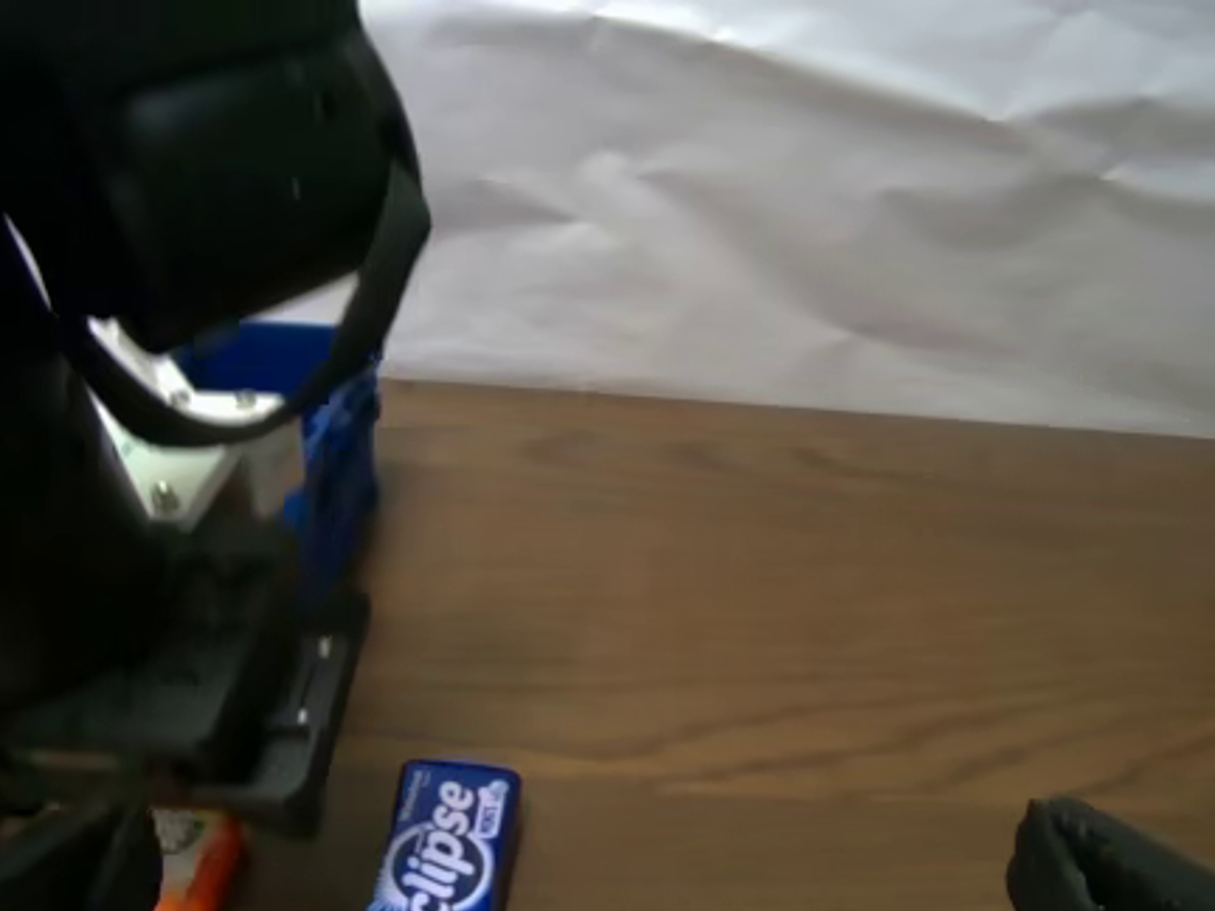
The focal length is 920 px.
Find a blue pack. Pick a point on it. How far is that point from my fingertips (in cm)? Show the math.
Where the fingertips would meet: pixel (596, 798), depth: about 9.9 cm
Blue pack: pixel (437, 878), depth: about 25.5 cm
Ahead = object depth - fingertip depth = 25.5 - 9.9 = 15.6 cm
Right of the fingertips: about -4.4 cm
Down from the fingertips: about 7.1 cm
Total distance = sqrt(ahead^2 + right^2 + down^2) = sqrt(15.6^2 + (-4.4)^2 + 7.1^2) = 17.7 cm
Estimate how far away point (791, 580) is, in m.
0.439
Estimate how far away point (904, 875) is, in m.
0.298
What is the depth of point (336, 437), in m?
0.374
